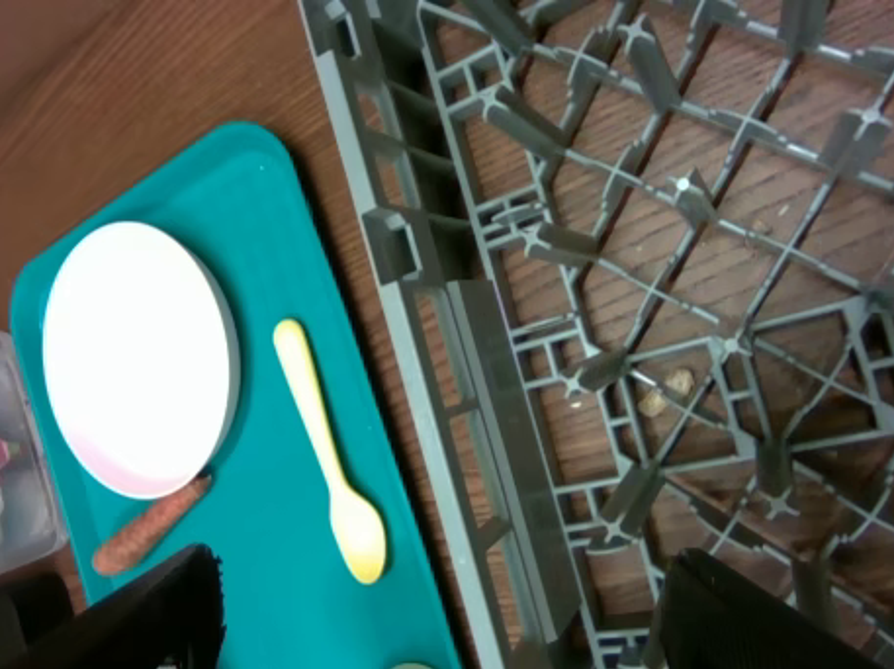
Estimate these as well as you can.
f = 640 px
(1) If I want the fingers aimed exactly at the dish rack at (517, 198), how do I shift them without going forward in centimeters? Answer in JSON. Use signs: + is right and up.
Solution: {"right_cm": 3.5, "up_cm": 1.1}
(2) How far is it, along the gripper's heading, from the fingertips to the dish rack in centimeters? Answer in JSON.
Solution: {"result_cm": 23.4}
